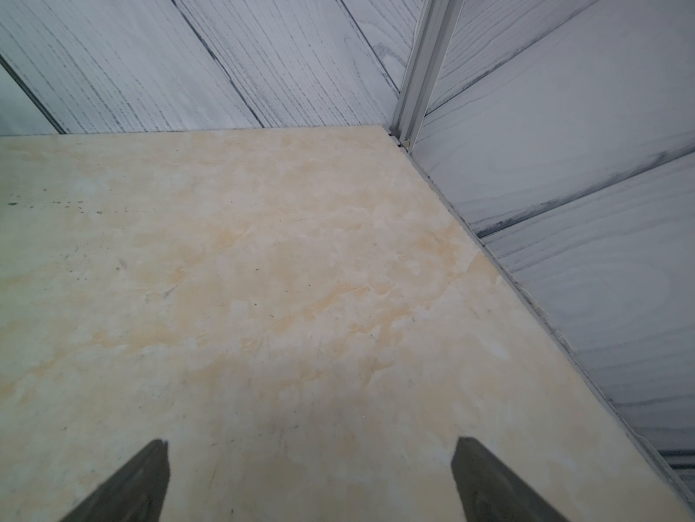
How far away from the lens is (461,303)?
23.6cm

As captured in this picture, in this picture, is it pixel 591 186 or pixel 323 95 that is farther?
pixel 323 95

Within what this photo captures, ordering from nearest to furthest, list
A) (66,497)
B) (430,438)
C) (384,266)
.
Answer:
1. (66,497)
2. (430,438)
3. (384,266)

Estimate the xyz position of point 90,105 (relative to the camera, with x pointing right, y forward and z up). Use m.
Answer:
(-0.288, 0.305, 0.163)

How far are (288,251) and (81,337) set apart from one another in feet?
0.474

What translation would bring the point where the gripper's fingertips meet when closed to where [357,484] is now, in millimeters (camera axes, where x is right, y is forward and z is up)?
(15, 48, -47)

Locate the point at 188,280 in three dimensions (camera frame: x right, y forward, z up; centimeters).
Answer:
(-11.5, 19.7, -1.4)

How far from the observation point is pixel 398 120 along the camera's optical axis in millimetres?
425

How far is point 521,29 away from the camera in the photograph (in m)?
0.301

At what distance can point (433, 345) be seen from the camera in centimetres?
20.1

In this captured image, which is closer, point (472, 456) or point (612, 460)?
point (472, 456)

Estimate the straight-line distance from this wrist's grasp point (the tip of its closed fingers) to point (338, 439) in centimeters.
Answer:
6.9

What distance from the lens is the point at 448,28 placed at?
1.165ft

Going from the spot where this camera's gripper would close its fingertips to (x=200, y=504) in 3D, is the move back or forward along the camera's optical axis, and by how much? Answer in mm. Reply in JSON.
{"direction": "forward", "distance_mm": 25}

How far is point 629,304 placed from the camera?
236 mm

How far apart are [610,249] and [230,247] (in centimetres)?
29.2

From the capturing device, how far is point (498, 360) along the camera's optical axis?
209 mm

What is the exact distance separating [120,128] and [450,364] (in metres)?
0.394

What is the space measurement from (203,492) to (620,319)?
0.973 feet

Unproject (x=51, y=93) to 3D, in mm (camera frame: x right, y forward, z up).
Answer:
(-318, 288, 168)

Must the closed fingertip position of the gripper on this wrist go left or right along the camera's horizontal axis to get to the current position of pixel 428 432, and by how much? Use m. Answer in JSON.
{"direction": "right", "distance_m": 0.055}

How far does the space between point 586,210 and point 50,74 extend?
520mm

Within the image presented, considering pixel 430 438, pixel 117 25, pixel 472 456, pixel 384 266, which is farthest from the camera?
pixel 117 25

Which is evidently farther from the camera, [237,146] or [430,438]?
[237,146]

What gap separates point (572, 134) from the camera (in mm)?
268

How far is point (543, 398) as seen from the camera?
19.6cm

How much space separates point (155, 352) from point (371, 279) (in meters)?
0.156
